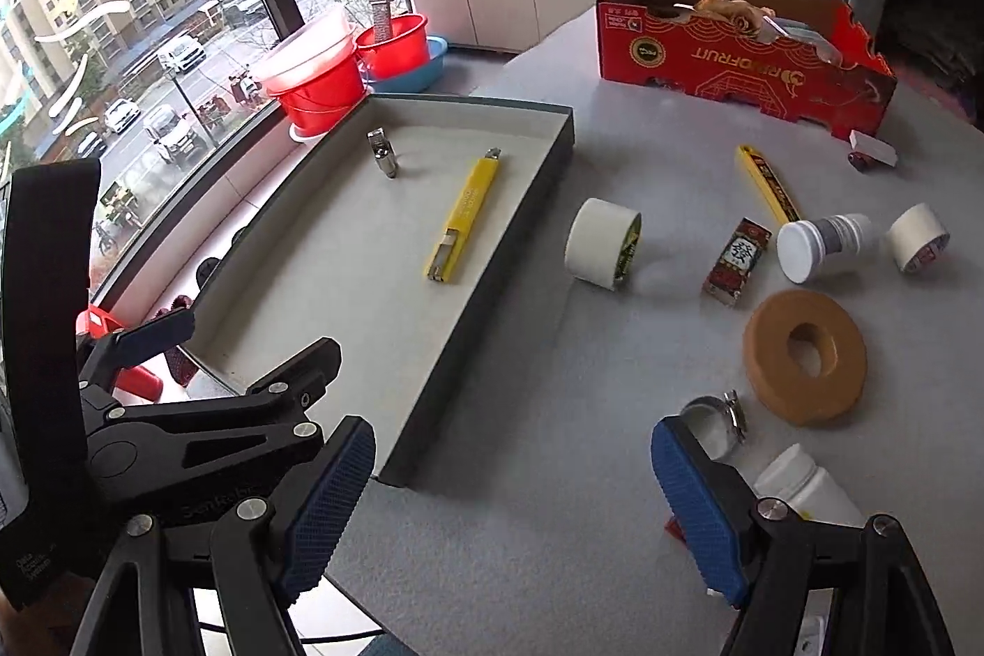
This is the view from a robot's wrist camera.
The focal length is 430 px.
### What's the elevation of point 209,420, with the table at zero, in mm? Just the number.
124

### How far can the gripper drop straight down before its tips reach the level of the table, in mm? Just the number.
93

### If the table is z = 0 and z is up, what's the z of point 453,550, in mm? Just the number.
0

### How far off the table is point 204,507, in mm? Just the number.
132

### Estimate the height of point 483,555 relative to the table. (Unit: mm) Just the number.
0

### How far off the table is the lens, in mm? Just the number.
221

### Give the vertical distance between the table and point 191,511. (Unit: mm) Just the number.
135

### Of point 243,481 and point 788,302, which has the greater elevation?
point 243,481

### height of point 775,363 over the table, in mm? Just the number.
16

